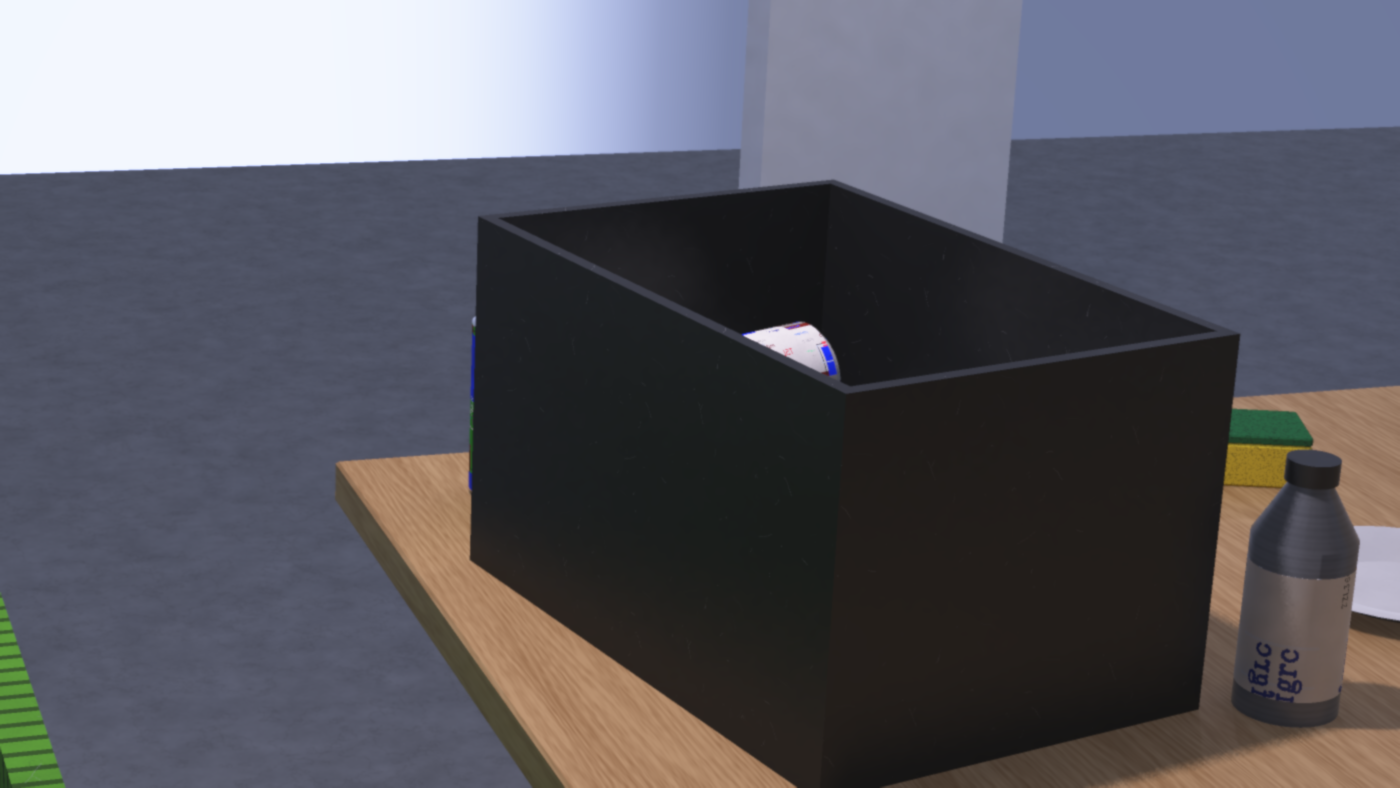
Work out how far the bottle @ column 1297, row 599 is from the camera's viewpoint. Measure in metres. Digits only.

1.52

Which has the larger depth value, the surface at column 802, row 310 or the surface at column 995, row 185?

surface at column 995, row 185

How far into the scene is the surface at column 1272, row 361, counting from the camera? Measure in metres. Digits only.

5.16

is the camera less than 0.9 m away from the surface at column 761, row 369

No

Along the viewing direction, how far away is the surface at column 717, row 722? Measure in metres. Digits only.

1.50

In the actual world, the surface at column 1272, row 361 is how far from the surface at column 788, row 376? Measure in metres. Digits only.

3.90

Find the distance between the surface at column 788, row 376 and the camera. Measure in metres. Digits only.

1.40

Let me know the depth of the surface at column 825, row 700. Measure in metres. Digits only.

1.41

